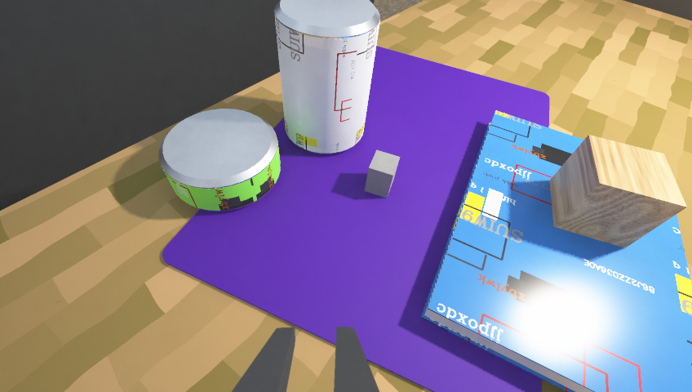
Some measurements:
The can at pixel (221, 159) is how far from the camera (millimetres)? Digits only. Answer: 227
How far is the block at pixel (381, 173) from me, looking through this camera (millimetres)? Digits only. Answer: 243
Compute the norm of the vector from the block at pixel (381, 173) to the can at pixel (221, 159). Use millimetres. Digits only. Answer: 116
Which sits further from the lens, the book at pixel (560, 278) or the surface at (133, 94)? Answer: surface at (133, 94)
